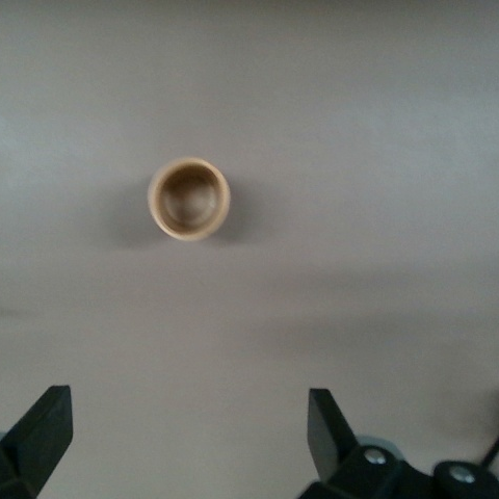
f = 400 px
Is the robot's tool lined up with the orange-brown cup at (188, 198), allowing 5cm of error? no
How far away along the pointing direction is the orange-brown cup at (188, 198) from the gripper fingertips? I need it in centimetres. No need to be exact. around 37cm
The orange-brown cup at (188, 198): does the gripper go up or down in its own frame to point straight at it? up
